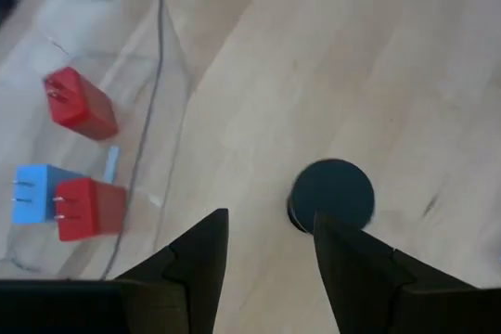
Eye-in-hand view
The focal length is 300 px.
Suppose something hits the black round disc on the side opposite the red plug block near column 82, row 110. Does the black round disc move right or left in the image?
Left.

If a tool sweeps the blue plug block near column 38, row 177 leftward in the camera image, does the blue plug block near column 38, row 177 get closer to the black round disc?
No.

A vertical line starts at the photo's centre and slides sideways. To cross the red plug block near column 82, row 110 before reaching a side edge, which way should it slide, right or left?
Left.

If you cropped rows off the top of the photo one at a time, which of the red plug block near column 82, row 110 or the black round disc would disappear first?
The red plug block.

